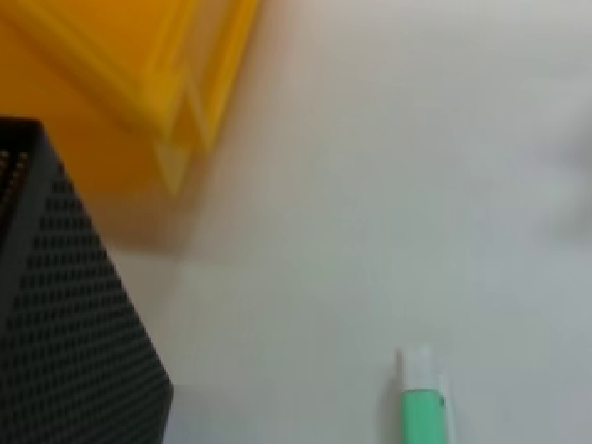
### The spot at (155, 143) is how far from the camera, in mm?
I'd estimate 211 millimeters.

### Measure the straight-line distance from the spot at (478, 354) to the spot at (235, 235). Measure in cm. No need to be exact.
7 centimeters

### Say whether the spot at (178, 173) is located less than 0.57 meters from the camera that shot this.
yes

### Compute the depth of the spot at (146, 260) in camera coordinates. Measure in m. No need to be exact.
0.26 meters, roughly.

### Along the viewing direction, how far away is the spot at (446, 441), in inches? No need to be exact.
It's about 9 inches away.

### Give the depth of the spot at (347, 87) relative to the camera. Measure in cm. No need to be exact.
It's about 28 centimeters away.

